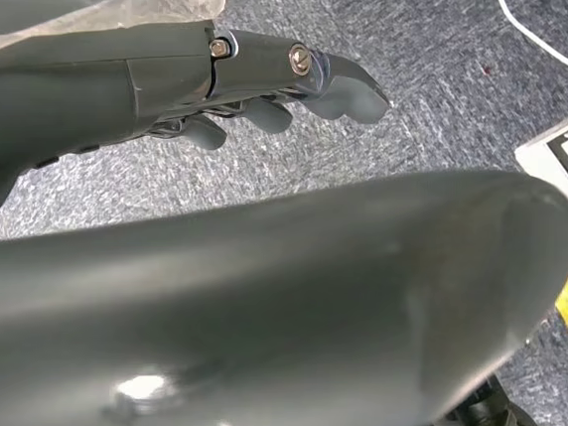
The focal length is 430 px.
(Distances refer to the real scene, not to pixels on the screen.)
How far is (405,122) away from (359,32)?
0.153 meters

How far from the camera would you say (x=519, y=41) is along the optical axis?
549 mm

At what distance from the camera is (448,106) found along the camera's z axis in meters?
0.581

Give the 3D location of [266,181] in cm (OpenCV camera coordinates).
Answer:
(-2.9, -5.1, 69.3)

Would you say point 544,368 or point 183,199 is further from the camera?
point 183,199

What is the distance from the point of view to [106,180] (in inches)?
33.29

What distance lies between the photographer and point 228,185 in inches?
28.57

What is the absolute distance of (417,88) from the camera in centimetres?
59.9

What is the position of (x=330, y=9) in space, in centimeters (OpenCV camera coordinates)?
(6.9, -30.8, 65.3)

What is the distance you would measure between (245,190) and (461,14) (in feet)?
1.298

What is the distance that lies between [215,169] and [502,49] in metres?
0.453

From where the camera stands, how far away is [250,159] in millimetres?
705

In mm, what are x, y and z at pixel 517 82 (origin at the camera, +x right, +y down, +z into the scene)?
(291, -162, 549)

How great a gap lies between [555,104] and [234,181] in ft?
1.502

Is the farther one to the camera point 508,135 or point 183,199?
point 183,199

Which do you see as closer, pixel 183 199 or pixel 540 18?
pixel 540 18

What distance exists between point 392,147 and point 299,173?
144 mm

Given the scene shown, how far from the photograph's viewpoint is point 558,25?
0.529 meters

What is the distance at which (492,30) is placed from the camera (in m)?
0.562

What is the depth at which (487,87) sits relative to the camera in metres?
0.562

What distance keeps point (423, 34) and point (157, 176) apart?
0.504 m
